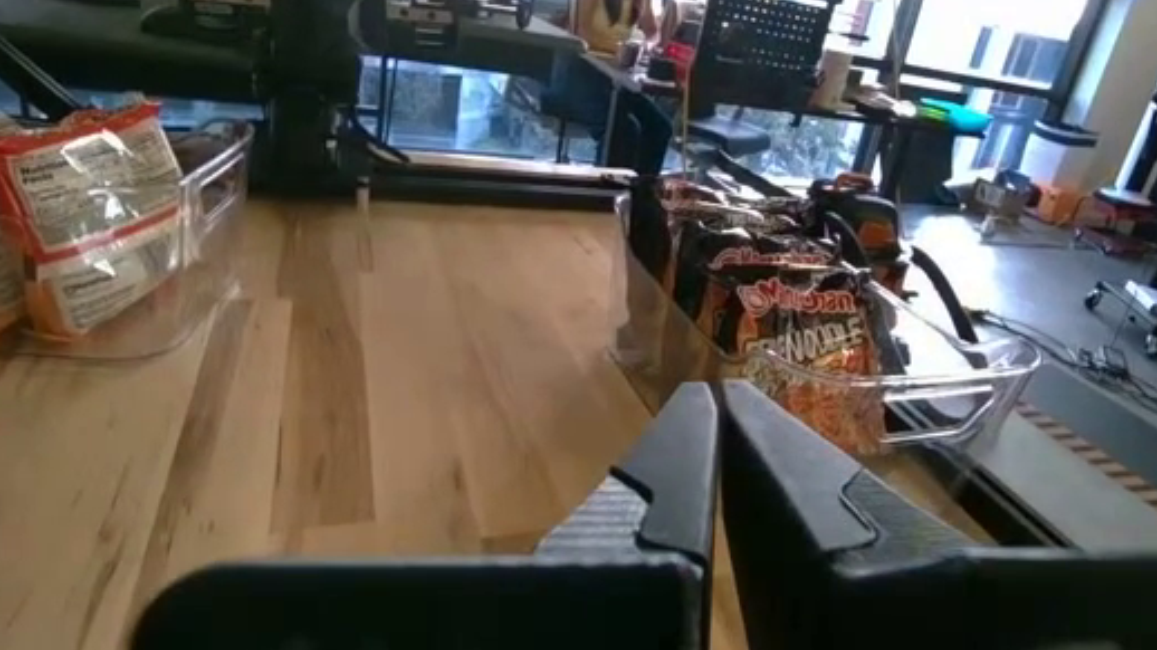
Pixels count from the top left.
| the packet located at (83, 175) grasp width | 3.9 in |
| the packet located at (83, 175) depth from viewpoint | 15.7 in |
